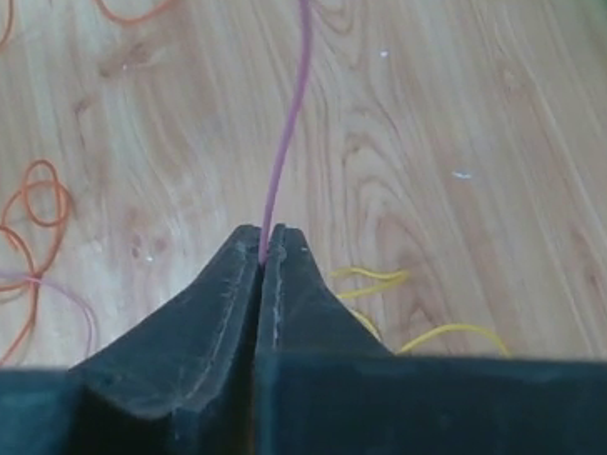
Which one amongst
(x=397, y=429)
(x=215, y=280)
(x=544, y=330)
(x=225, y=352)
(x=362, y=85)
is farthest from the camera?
(x=362, y=85)

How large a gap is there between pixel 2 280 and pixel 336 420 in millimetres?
310

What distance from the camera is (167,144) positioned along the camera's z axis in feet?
1.038

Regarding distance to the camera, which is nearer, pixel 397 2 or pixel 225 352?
pixel 225 352

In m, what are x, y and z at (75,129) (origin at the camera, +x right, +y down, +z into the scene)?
(-0.105, -0.045, 0.324)

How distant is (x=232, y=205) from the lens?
1.005 feet

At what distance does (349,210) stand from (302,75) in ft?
0.216

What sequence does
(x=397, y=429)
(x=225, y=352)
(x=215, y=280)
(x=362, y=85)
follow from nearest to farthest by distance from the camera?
(x=397, y=429) < (x=225, y=352) < (x=215, y=280) < (x=362, y=85)

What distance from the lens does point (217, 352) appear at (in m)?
0.084

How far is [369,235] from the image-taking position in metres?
0.296

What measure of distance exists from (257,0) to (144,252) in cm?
12.7

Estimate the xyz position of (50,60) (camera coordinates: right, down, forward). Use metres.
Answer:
(-0.121, -0.080, 0.334)

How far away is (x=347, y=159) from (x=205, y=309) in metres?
0.211

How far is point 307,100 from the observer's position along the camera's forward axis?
1.026ft

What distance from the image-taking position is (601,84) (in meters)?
0.297

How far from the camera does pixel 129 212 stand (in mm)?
311

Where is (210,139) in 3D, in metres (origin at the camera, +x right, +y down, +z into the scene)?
(-0.041, -0.039, 0.314)

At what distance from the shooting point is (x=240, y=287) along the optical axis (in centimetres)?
10.7

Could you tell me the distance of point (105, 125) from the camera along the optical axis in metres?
0.322

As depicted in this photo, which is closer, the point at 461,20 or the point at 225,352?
the point at 225,352

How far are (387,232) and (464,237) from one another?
3.1 cm

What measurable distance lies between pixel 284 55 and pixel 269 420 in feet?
0.980

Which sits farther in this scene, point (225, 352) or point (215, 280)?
point (215, 280)
